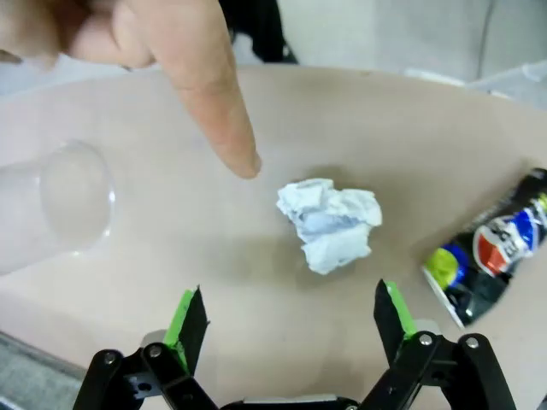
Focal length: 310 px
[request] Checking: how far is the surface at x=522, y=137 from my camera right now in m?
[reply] 0.162
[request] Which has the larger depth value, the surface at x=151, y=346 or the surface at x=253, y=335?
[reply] surface at x=253, y=335
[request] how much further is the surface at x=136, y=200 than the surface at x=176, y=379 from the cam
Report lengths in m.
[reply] 0.123
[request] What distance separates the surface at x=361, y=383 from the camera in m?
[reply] 0.212
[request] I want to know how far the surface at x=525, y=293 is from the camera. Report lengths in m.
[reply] 0.181
